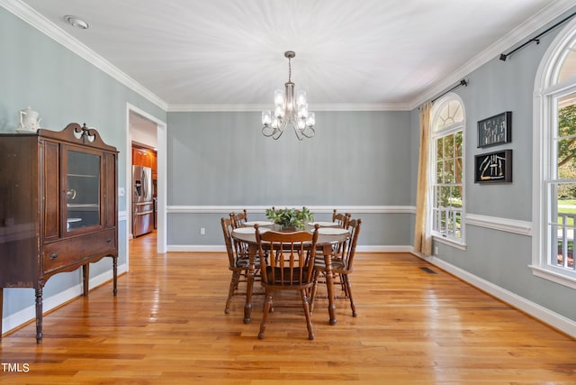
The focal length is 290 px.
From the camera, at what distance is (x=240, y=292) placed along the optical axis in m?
3.24

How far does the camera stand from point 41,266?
2.24m

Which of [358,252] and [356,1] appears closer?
[356,1]

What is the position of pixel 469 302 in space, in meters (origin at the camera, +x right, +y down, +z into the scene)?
(1.91, 1.16, 3.08)

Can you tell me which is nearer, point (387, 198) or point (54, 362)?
point (54, 362)

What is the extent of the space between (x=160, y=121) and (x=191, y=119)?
535 millimetres

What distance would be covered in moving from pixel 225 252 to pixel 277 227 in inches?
97.8

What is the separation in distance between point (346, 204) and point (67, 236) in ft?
13.6

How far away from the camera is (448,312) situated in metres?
2.82

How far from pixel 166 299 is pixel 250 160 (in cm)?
294

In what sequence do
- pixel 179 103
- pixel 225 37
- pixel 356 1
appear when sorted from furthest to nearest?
pixel 179 103 → pixel 225 37 → pixel 356 1

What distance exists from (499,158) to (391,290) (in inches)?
73.5

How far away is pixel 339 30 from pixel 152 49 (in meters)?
2.05

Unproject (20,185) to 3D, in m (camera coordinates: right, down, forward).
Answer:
(-2.04, -0.05, 2.22)

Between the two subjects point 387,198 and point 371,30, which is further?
point 387,198

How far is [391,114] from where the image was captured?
17.7 ft

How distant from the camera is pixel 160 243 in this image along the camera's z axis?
5391mm

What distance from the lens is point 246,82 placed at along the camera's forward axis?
4.23m

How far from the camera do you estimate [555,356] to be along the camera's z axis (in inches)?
81.9

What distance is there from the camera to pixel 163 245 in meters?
5.38

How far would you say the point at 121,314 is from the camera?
277 cm

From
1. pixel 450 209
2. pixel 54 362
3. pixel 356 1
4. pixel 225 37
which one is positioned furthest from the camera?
pixel 450 209

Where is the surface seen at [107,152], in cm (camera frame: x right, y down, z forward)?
(-191, -42, 309)
